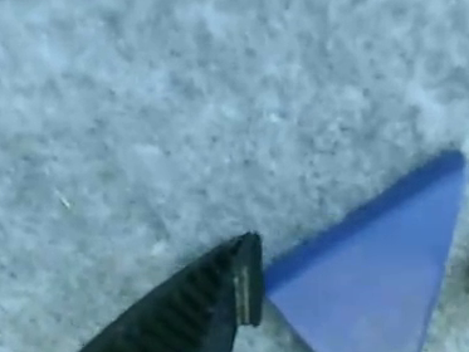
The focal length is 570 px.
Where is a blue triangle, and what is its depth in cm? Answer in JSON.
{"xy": [356, 289], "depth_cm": 10.8}
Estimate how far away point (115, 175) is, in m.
0.111
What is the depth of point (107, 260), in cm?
11.7
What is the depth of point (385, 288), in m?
0.108
